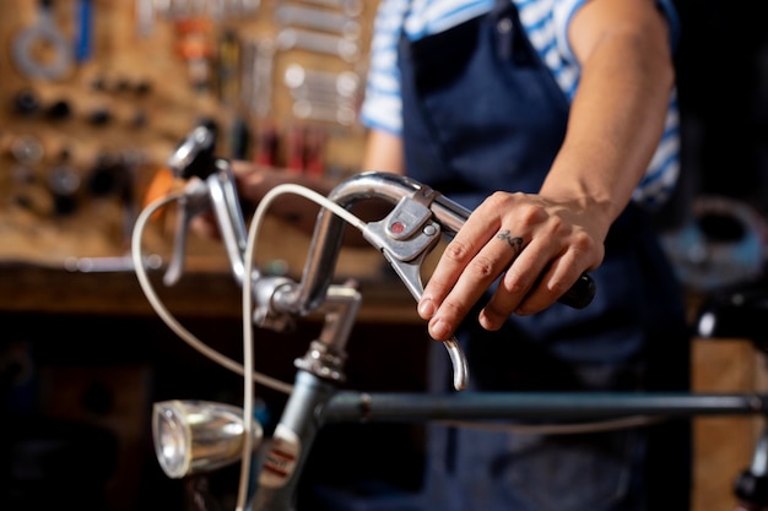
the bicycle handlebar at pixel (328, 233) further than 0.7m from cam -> Yes
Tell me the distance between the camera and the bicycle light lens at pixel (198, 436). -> 1.27m
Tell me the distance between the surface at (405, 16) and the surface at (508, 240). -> 0.82m
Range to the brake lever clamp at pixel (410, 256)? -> 1.11m
